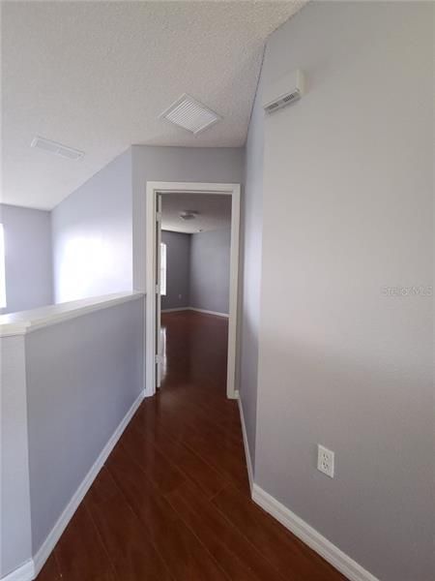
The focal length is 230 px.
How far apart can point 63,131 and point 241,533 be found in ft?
9.99

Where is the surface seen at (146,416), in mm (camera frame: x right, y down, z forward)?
(-618, 1097, 1974)

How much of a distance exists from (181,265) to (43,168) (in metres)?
4.83

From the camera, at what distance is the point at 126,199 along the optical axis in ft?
7.41

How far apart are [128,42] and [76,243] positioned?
8.64 feet

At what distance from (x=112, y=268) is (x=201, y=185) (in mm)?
1314

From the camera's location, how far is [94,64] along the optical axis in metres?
1.33

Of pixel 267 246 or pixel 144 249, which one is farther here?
pixel 144 249

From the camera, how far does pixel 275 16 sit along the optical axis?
1.07 m

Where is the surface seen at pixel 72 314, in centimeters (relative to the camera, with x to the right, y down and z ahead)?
(-71, 12, 111)

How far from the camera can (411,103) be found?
0.75 metres

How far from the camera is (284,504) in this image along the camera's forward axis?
3.75 feet

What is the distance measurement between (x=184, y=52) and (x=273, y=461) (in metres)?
2.25

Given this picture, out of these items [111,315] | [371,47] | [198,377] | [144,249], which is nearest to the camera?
[371,47]

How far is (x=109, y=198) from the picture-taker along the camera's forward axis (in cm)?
253

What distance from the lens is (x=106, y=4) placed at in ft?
3.40

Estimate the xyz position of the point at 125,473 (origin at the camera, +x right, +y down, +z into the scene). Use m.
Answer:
(-0.57, 1.13, 1.41)

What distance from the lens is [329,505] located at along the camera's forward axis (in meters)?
0.99

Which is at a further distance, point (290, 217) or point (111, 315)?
point (111, 315)

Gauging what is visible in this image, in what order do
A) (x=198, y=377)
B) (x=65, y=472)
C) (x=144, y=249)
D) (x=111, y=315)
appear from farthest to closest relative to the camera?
1. (x=198, y=377)
2. (x=144, y=249)
3. (x=111, y=315)
4. (x=65, y=472)

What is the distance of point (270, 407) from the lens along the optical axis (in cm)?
119

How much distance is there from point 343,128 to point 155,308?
196 cm

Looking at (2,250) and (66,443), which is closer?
(66,443)
